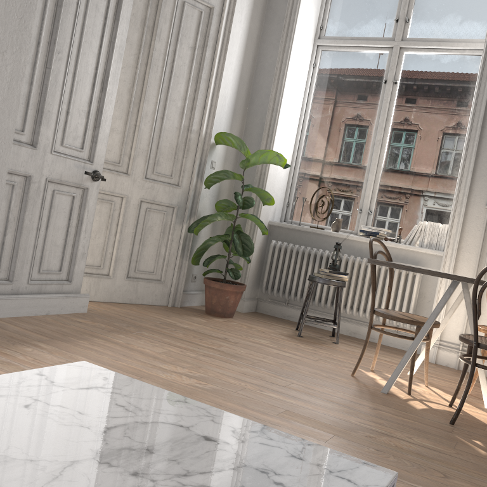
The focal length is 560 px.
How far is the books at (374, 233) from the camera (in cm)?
536.7
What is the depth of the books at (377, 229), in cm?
536.4
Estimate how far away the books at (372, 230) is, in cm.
535.5
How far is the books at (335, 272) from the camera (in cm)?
493.7
